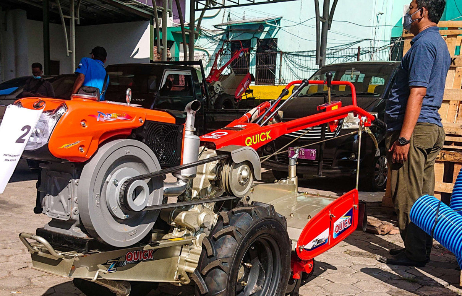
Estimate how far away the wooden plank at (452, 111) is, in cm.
505.5
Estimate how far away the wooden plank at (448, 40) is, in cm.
514.8
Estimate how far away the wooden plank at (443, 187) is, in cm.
496.1
